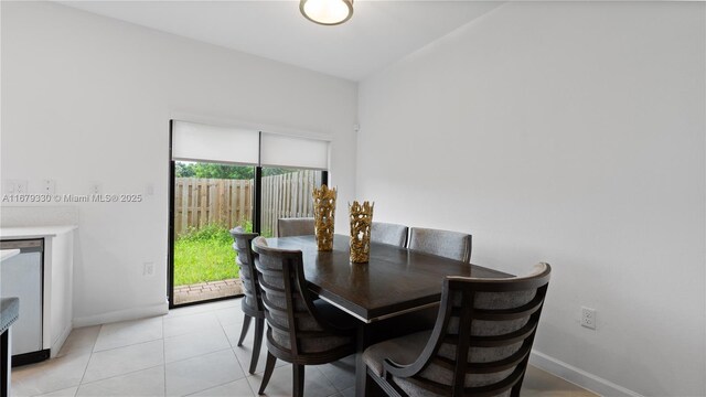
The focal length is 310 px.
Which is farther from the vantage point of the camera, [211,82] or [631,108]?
[211,82]

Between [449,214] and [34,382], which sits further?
[449,214]

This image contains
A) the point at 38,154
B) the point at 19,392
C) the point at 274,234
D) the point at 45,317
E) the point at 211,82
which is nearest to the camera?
the point at 19,392

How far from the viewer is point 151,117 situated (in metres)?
2.88

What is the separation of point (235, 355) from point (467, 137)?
8.54ft

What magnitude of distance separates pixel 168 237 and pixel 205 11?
210 centimetres

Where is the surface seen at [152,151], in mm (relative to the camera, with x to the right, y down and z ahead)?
(-1895, -444, 2893)

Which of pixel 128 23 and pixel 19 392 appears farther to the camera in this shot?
pixel 128 23

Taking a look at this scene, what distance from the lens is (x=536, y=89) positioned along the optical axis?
2264 mm

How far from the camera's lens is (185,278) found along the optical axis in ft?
10.8

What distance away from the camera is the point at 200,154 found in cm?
315

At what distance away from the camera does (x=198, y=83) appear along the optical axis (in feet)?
10.1

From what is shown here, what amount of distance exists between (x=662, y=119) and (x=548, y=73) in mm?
744

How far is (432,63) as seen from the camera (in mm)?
3107

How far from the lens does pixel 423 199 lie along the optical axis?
3197mm

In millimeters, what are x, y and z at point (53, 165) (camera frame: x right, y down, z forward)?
(-2468, -268, 2520)

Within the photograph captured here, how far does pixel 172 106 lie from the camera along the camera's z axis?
2.96 metres

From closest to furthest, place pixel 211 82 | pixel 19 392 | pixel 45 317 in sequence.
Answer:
pixel 19 392
pixel 45 317
pixel 211 82

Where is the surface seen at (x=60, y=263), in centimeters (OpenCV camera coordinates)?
(-220, 48, 229)

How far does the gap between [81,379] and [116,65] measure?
8.18 feet

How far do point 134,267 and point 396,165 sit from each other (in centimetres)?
282

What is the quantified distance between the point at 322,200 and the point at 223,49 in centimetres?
227

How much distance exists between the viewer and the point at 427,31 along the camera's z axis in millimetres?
2873
